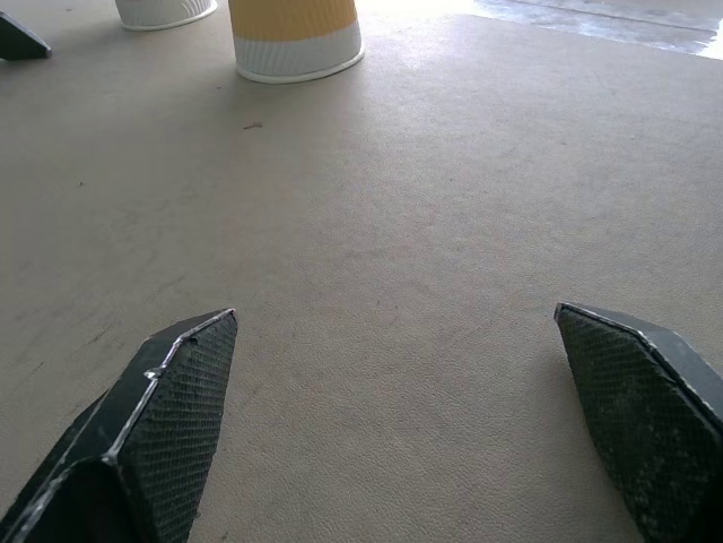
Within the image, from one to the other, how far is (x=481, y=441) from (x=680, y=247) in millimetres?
83

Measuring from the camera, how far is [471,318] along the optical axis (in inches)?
4.42

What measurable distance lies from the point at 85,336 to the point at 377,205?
0.095 metres

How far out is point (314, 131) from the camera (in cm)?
18.9

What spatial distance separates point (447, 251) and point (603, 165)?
0.070 metres

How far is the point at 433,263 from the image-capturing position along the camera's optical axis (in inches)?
5.00

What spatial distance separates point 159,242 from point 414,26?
215 mm

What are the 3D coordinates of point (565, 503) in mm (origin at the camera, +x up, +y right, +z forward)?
(-43, 39, 82)

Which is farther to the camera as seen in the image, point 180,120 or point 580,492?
point 180,120

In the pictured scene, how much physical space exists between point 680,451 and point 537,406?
0.034 m

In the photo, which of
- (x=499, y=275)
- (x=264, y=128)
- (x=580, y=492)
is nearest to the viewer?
(x=580, y=492)

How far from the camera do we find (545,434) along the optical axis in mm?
91

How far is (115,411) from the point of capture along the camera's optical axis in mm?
62

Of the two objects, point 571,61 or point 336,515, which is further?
point 571,61

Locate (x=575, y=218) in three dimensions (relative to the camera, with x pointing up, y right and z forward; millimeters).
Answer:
(16, 67, 134)

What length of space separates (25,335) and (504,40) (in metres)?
0.257

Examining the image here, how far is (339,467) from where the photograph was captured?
90 millimetres

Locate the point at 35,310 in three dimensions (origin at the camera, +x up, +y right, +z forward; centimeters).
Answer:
(-1.1, -9.4, 12.9)

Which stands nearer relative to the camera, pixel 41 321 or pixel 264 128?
pixel 41 321

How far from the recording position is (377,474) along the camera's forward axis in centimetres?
8.8

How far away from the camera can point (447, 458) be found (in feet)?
0.292

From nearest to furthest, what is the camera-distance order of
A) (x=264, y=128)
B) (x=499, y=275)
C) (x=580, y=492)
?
(x=580, y=492), (x=499, y=275), (x=264, y=128)

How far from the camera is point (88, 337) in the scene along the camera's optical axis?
0.119m
